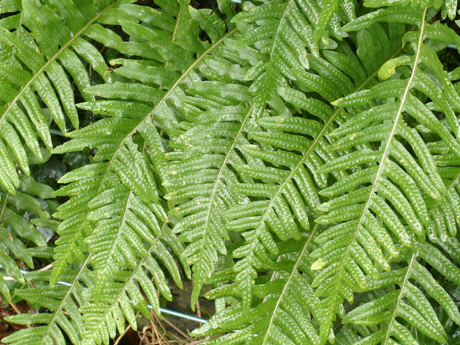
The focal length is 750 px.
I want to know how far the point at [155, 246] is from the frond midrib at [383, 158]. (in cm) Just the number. 26.4
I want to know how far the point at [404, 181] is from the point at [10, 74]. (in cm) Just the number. 38.6
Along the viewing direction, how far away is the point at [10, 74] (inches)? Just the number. 28.8
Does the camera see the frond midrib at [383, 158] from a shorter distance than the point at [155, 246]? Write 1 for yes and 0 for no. 1
